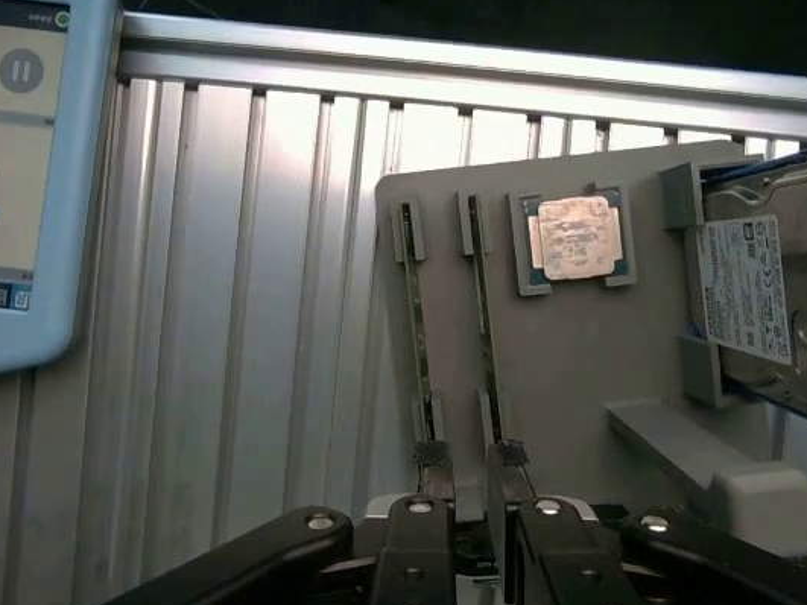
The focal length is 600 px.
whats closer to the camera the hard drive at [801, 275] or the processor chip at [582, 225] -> hard drive
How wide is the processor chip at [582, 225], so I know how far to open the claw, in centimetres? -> 4.3
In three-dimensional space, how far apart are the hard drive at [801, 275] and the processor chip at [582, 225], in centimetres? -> 11.4
